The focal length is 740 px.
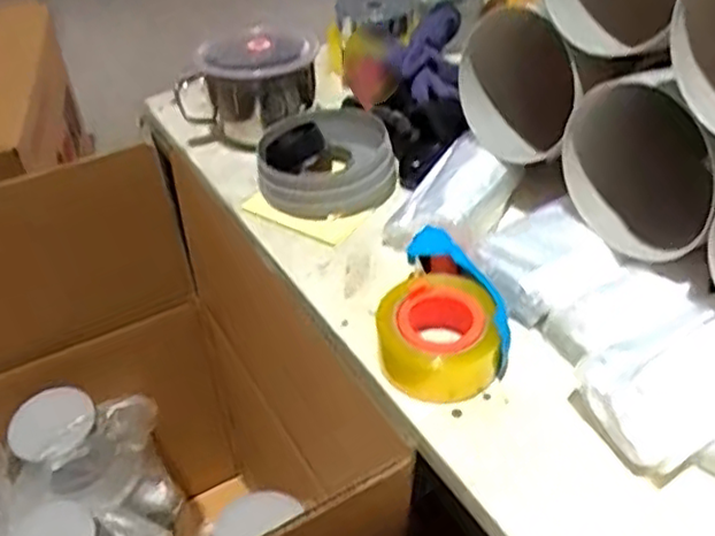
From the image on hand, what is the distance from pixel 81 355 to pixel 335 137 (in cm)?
41.4

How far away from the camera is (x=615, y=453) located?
57.9 centimetres

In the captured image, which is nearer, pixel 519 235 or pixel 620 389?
pixel 620 389

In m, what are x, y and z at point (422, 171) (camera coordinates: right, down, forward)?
(0.069, -0.102, 0.787)

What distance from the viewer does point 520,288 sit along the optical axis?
25.73 inches

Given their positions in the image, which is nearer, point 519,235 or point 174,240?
point 519,235

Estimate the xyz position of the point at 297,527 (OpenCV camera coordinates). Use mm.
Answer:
(-39, 167, 475)

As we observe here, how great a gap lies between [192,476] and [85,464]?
367 mm

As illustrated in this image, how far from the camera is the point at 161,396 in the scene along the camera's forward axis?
41.05 inches

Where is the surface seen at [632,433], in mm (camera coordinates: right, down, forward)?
(204, 122, 548)

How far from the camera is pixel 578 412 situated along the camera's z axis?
24.15 inches

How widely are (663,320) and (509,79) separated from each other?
1.117 ft

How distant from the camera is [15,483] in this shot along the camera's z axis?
2.664ft

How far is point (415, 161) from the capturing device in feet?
2.592

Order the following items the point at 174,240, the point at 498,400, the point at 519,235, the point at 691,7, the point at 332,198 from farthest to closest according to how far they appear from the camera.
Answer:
the point at 174,240, the point at 332,198, the point at 519,235, the point at 498,400, the point at 691,7

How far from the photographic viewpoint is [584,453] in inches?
23.05

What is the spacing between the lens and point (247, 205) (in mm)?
796

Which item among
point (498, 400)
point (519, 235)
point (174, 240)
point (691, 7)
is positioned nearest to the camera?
point (691, 7)

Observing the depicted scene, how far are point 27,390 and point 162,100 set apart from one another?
0.392 m

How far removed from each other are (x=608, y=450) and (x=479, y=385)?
0.367 feet

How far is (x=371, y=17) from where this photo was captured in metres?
0.935

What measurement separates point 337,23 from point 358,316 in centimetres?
43.0

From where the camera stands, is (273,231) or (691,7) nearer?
(691,7)
